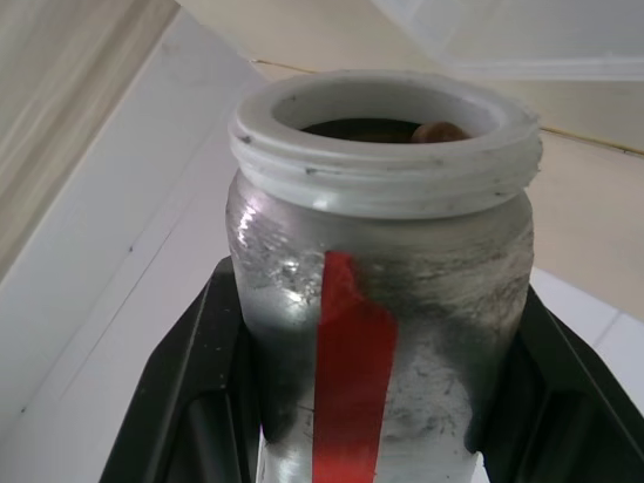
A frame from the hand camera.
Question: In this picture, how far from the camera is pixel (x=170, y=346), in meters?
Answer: 0.064 m

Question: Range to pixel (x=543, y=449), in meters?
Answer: 0.064 m

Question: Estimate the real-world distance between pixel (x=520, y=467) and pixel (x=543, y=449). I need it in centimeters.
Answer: 0.6 cm

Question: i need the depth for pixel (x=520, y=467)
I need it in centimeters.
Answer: 6.7 cm

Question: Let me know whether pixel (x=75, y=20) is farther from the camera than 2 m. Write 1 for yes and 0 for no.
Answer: 0

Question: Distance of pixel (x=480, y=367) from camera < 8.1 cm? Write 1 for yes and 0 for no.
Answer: 1

